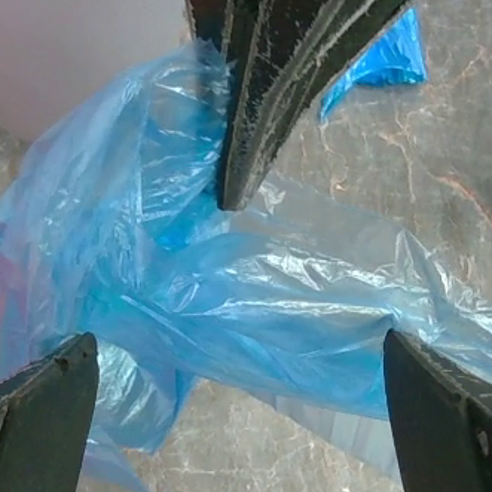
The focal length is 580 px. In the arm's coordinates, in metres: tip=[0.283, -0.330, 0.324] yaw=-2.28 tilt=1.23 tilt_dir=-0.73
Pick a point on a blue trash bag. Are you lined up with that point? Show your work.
Blue trash bag: pixel (275, 299)
Spot straight below the gripper: (238, 349)
Gap right in the image: about 0.008 m
Gap up in the image: about 0.009 m
Image right, in the arm's axes = (cos(yaw), sin(yaw)) = (cos(-2.28), sin(-2.28)) = (-0.651, -0.759)
Image up, in the arm's axes = (-sin(yaw), cos(yaw)) = (0.759, -0.651)
Move = gap right * image right + gap up * image up = 0.008 * (-0.651, -0.759) + 0.009 * (0.759, -0.651) = (0.002, -0.012) m
Target = tip + move = (0.283, -0.330) + (0.002, -0.012) = (0.285, -0.342) m
Length of the move = sqrt(0.002^2 + (-0.012)^2) = 0.012 m
Lined up (within 0.02 m)? 0.012 < 0.02, so yes
